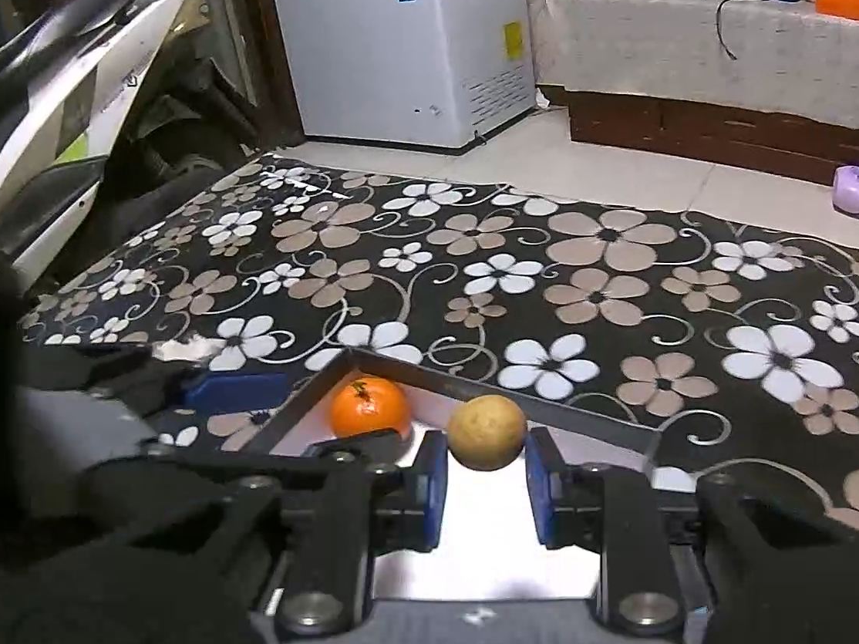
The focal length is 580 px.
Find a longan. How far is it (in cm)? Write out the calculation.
Pixel: (486, 432)
Edges: (486, 395), (486, 471)
Apparent size = 471 - 395 = 76 px
Actual size ≈ 1.8 cm
Distance from the camera = focal length · actual size / apparent size = 580 · 1.8 / 76 = 13.7 cm
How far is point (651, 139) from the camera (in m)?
1.74
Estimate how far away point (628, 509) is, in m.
0.08
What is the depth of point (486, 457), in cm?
13.2
